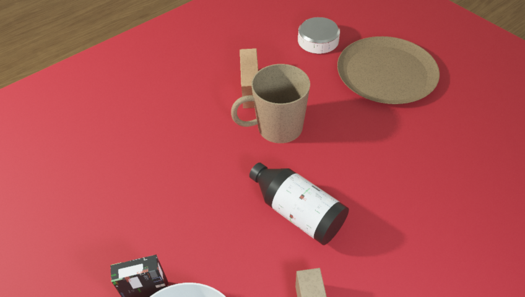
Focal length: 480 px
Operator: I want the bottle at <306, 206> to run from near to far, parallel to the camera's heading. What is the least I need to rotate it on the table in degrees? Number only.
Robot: 47
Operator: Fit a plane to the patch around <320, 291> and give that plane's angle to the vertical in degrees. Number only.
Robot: 90
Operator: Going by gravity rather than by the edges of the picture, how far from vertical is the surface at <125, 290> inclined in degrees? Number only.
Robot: 0
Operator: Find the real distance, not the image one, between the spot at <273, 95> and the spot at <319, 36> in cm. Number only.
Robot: 19.5
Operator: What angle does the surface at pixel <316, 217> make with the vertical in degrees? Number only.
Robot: 53
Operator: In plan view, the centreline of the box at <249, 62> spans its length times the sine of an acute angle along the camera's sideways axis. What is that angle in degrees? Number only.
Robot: 2
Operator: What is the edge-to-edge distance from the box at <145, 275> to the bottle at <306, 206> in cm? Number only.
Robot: 17.9
